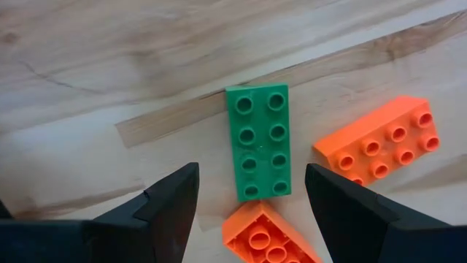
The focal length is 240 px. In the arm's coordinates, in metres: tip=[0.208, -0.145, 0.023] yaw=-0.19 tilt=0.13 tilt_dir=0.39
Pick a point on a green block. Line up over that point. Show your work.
Green block: at (260, 140)
Going straight down, the gripper lands at: (249, 156)
Offset right in the image ≈ 0.006 m
Offset up in the image ≈ 0.009 m
Image right, in the arm's axes = (cos(yaw), sin(yaw)) = (cos(-0.19), sin(-0.19)) = (0.982, -0.189)
Image up, in the arm's axes = (-sin(yaw), cos(yaw)) = (0.189, 0.982)
Move = offset right × image right + offset up × image up = 0.006 × (0.982, -0.189) + 0.009 × (0.189, 0.982) = (0.008, 0.008) m
Target = tip + move = (0.208, -0.145) + (0.008, 0.008) = (0.216, -0.137) m
Distance to move = √(0.008² + 0.008²) = 0.011 m
Lined up before moving (within 0.02 m)? 0.011 < 0.02, so yes
